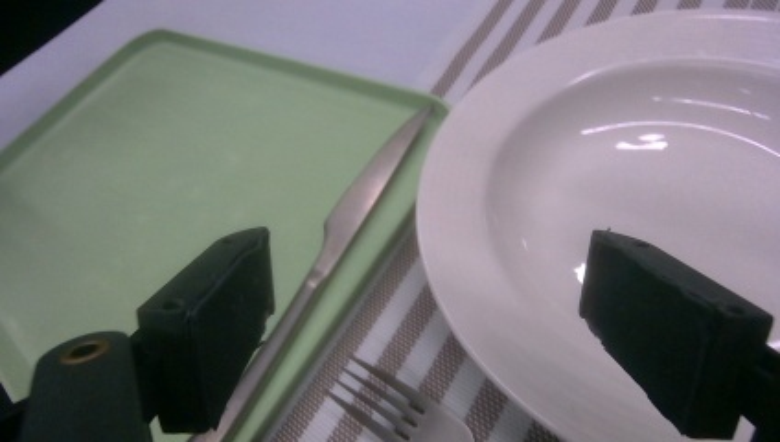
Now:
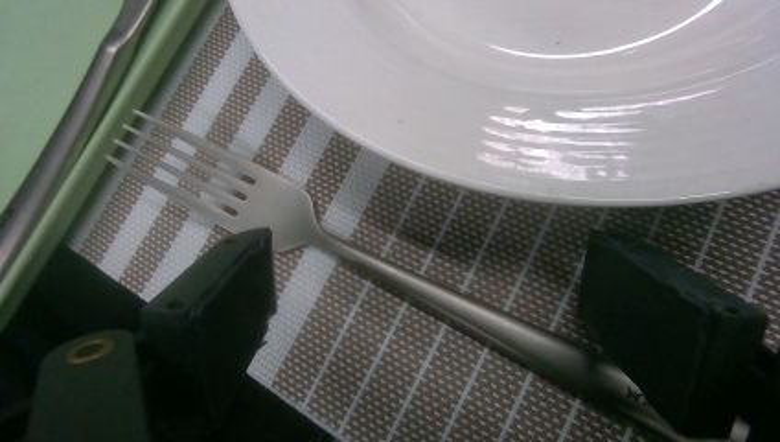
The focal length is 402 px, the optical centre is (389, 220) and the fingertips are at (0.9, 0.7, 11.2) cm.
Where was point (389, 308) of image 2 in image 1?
out of view
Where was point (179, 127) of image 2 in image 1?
[356, 350]
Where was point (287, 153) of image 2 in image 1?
[448, 387]
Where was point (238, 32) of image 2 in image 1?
[413, 264]
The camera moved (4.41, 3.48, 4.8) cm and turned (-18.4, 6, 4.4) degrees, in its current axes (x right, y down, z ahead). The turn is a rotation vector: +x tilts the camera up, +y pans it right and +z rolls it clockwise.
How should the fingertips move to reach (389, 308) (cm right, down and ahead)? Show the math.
Same point in image 1: out of view, so can't triangulate
Estimated depth ≈ 12.0 cm
Right of the camera = (x − centre x) × depth / focal length = (389 − 389) × 12.0 / 402 = 0.0 cm
Down from the camera = (y − centre y) × depth / focal length = (308 − 220) × 12.0 / 402 = 2.6 cm
Offset = (right, down, depth) − fingertips = (0.0, 2.6, 12.0) − (0.9, 0.7, 11.2) = (-0.9, 1.9, 0.8) cm
Between the fingers? no
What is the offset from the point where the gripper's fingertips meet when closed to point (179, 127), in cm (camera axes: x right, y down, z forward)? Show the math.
Same point in image 1: (356, 350)
Lens distortion: small
Without the rotation = (356, 350) rotated by (18.4, -6, -4.4) degrees = (320, 221)
Disparity in x = 320 − 179 = 141 px
Pixels from centre = 320 − 389 = -69 px
Depth = (focal length × move right − pixels from centre × move ahead) / disparity = (402 × 4.41 − (-69) × 4.8) / 141 = (1772.82 − (-331.2)) / 141 = 2104.02 / 141 = 14.9 cm
Right of the camera = (x − centre x) × depth / focal length = (179 − 389) × 14.9 / 402 = -7.8 cm
Down from the camera = (y − centre y) × depth / focal length = (127 − 220) × 14.9 / 402 = -3.4 cm
Offset = (right, down, depth) − fingertips = (-7.8, -3.4, 14.9) − (0.9, 0.7, 11.2) = (-8.7, -4.1, 3.7) cm
Between the fingers? no
